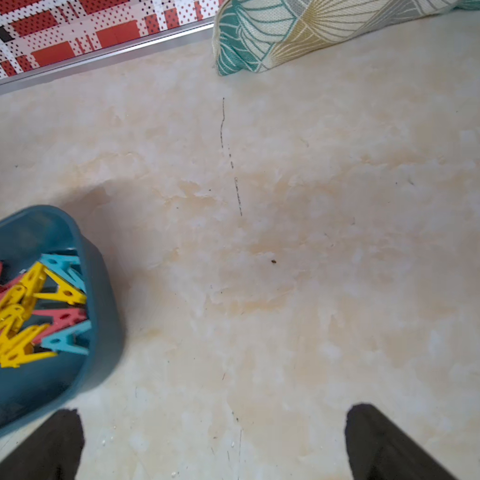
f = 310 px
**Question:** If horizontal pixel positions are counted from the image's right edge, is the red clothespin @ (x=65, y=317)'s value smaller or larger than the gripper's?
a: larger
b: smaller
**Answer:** a

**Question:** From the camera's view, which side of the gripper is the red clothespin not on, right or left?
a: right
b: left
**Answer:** a

